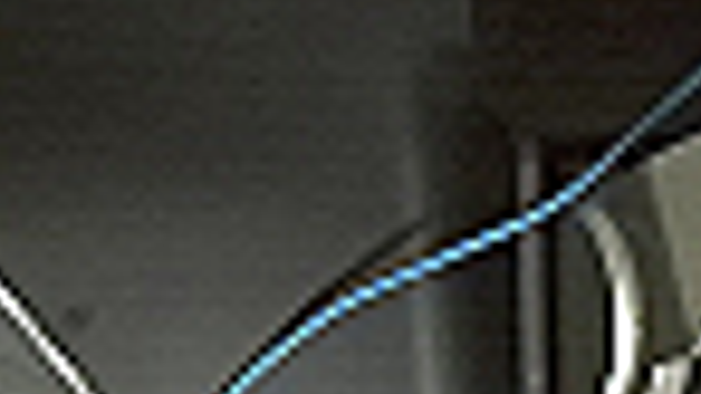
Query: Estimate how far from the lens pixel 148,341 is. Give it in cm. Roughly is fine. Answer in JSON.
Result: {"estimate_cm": 36}
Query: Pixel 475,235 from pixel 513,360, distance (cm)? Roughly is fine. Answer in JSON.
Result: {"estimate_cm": 6}
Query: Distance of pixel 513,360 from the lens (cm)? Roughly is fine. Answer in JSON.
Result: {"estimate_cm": 36}
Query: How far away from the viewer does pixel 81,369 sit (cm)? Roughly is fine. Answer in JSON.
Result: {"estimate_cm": 35}
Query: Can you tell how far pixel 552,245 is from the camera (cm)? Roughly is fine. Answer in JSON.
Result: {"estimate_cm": 36}
